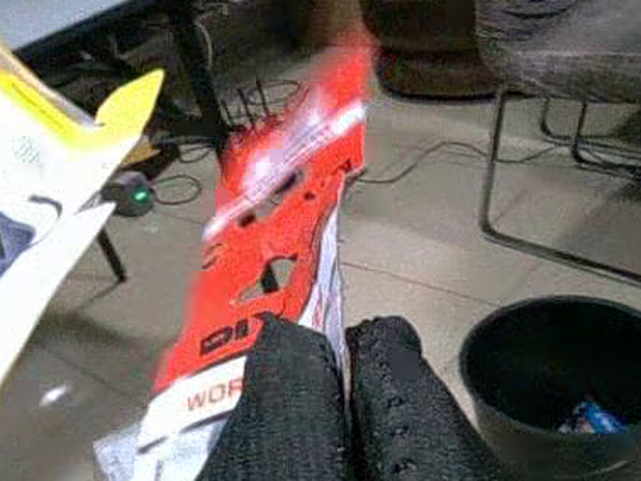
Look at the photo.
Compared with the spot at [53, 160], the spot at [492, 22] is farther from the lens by 1.005m.
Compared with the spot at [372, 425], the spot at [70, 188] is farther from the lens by 0.150m.
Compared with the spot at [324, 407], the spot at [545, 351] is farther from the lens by 0.879m.
